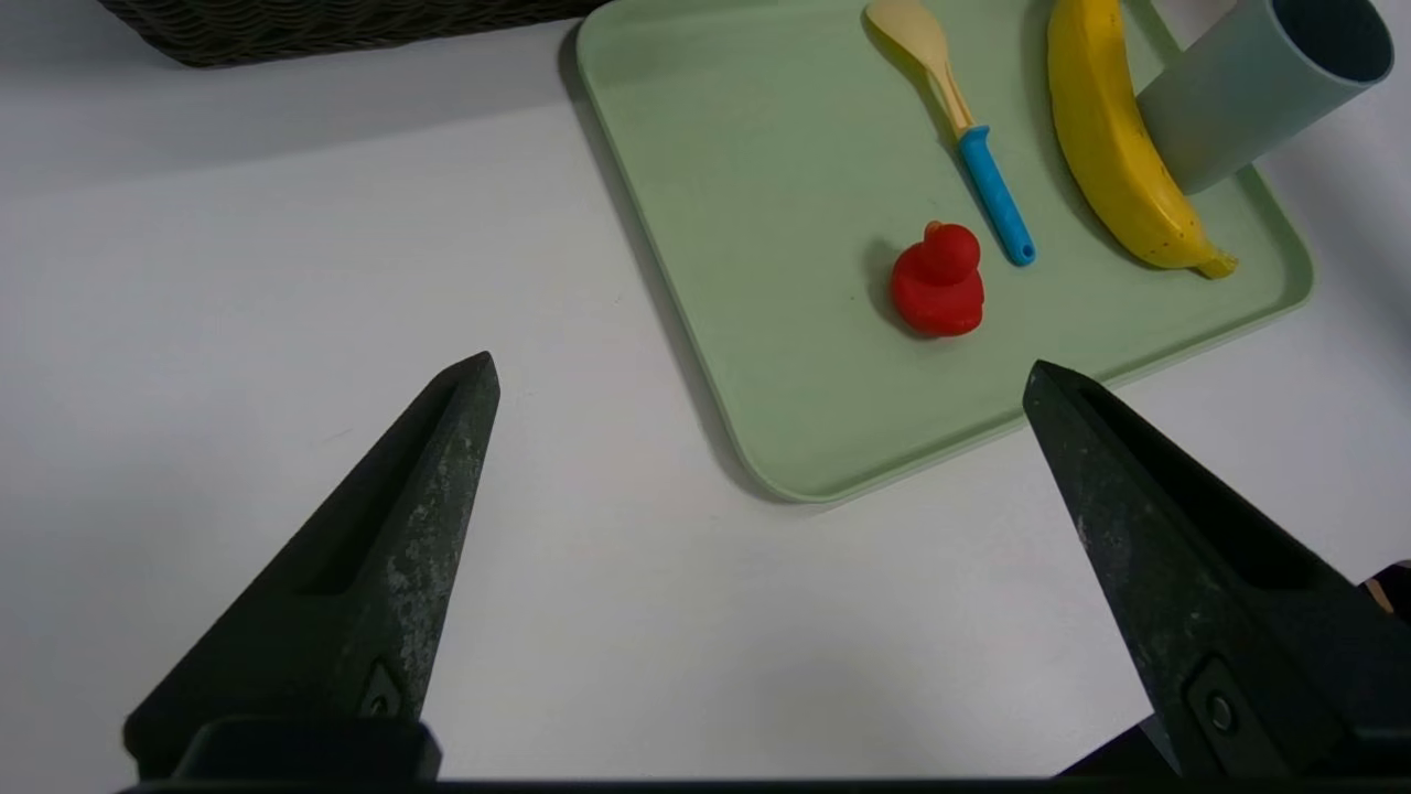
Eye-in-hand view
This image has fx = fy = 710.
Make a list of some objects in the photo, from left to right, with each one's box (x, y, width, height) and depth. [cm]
1. green tray: [578, 0, 736, 502], 36.0 cm
2. red rubber duck: [891, 222, 93, 115], 33.1 cm
3. yellow banana: [1048, 0, 190, 278], 37.6 cm
4. gray cup: [1138, 0, 256, 193], 32.9 cm

